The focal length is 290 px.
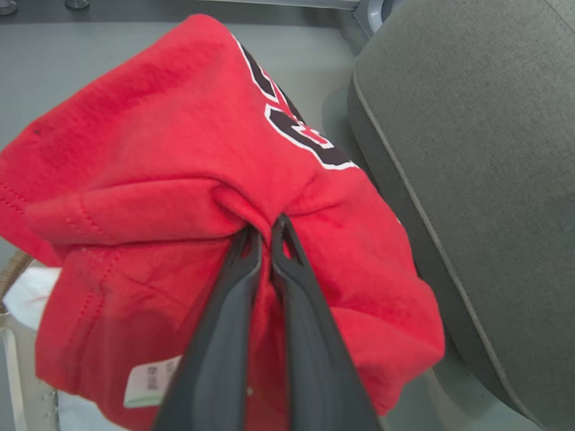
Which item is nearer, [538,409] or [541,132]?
[541,132]

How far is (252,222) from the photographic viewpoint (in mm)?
89

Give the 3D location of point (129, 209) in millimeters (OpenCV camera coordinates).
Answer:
(-47, -2, 82)

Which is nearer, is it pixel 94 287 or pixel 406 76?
pixel 94 287

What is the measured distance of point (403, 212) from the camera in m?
0.435

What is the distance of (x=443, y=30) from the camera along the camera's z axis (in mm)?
326

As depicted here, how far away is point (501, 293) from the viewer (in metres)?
0.337

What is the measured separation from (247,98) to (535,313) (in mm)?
368

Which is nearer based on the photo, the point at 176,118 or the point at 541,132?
the point at 176,118

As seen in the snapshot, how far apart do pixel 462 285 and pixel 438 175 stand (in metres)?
0.138

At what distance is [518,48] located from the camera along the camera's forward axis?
0.927 ft

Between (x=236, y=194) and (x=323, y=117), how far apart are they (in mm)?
508

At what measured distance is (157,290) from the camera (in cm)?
9.1

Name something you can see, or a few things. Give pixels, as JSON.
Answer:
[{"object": "small white label", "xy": [150, 381]}]

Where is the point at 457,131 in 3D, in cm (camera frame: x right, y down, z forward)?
(18.9, -9.4, 33.6)

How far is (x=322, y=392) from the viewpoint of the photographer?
0.056 m

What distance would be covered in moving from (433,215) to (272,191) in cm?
34.8

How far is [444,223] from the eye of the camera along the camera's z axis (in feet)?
1.237
